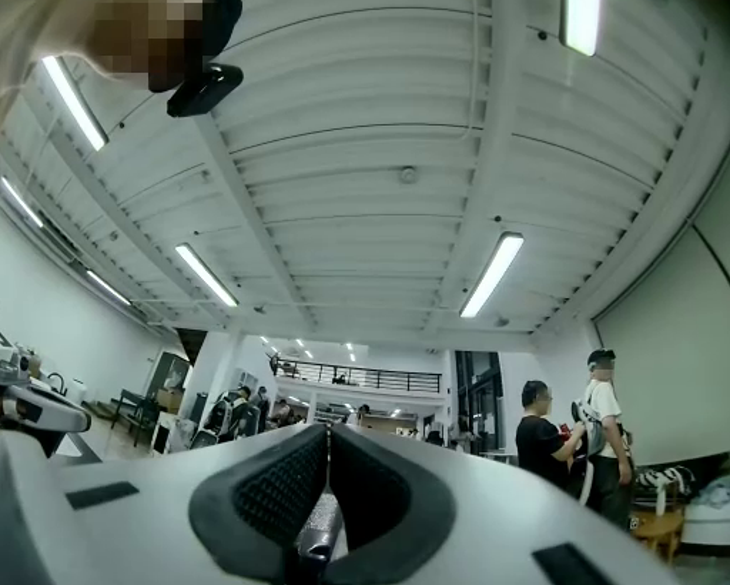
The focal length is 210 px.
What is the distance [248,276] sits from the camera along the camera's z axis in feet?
8.607

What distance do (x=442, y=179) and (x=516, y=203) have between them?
0.692 m

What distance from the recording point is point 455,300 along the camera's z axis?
8.860ft

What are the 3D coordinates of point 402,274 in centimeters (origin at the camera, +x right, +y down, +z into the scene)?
(42.4, -20.2, 244.9)

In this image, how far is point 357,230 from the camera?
2004mm

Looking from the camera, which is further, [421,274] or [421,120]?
[421,274]

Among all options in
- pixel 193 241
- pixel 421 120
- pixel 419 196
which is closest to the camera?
pixel 421 120

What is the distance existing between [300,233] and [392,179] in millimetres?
1018

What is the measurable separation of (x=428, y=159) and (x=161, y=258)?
11.233 ft

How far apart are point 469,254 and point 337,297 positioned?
1711mm

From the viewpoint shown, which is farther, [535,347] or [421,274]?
[535,347]

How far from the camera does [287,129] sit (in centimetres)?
128.3

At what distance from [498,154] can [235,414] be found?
368.5cm

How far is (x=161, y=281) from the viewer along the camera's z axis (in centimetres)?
278.2

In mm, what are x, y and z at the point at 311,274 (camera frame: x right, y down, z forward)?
(-643, -223, 2585)

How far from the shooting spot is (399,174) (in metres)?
1.544

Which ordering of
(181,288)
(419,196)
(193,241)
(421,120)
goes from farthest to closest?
(181,288), (193,241), (419,196), (421,120)

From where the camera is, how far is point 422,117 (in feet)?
3.938

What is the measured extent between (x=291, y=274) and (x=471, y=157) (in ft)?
7.228

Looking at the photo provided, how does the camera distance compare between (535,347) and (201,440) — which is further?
(535,347)

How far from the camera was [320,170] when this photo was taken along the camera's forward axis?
1541mm

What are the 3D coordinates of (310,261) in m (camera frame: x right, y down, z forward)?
(-0.615, -0.355, 2.407)

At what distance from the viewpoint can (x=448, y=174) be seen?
150.5 centimetres
